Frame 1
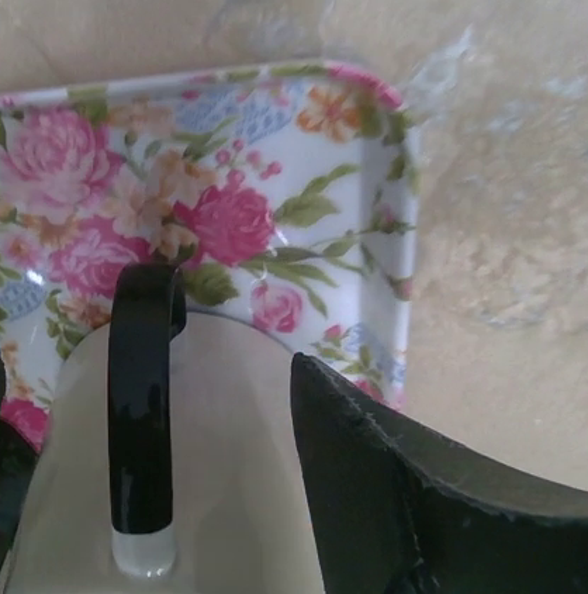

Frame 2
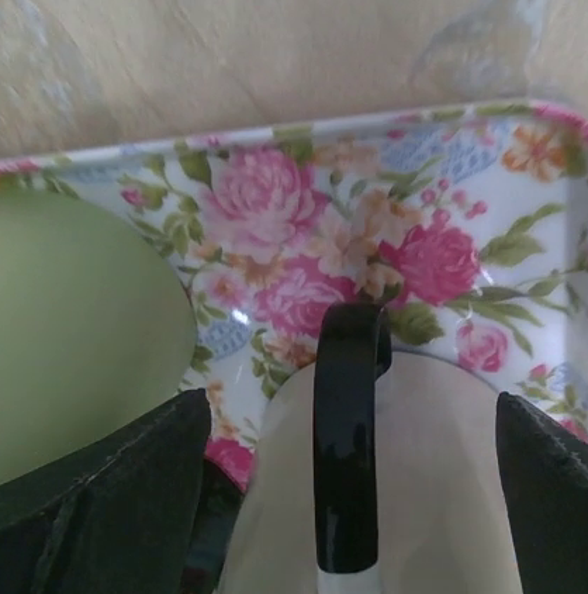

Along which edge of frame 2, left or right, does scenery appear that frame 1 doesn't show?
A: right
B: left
B: left
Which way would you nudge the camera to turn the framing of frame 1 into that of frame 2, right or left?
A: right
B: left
B: left
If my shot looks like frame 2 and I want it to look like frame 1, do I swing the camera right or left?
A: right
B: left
A: right
